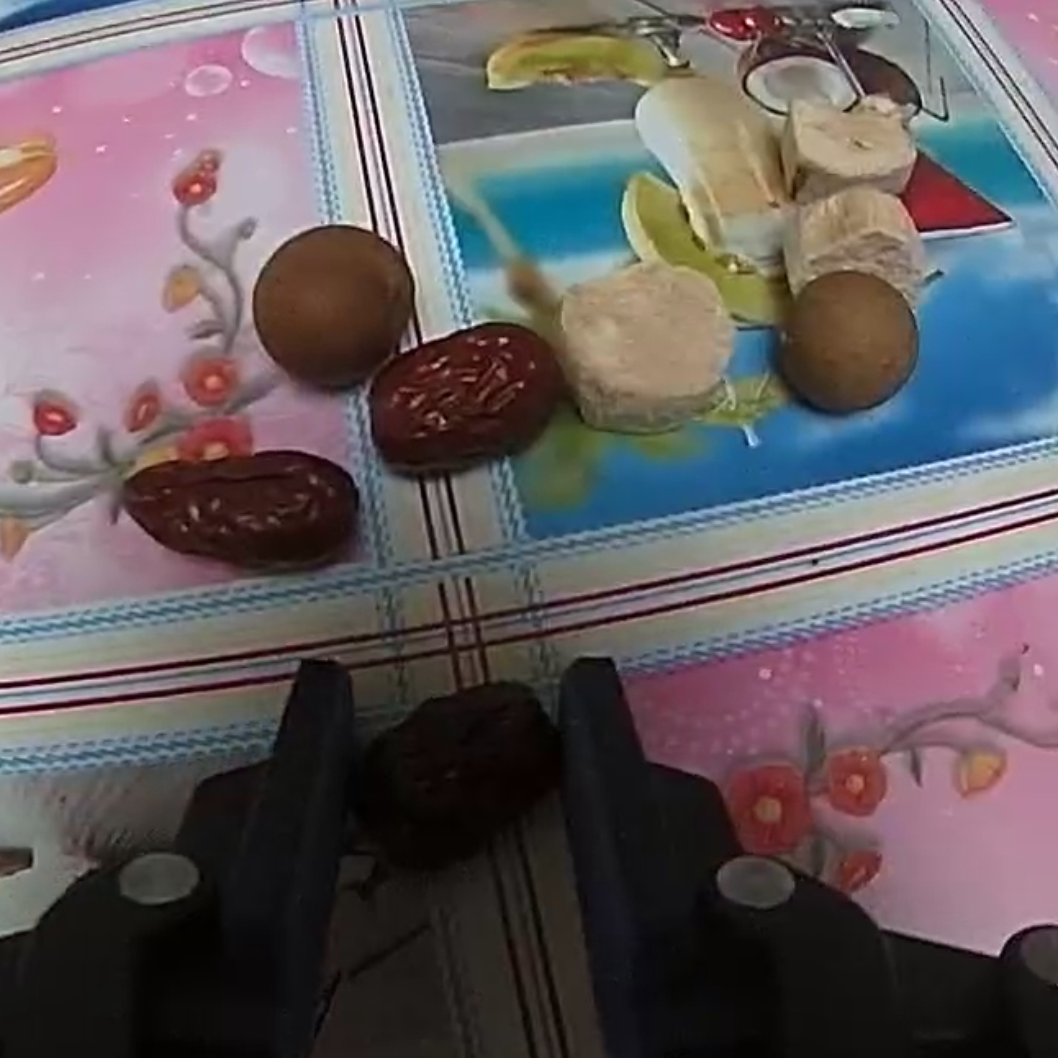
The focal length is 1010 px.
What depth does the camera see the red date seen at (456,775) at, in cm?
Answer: 11.4 cm
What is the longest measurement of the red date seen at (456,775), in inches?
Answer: 1.1 in
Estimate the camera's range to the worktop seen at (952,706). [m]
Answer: 0.125 m
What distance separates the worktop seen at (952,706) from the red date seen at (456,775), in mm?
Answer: 70 mm
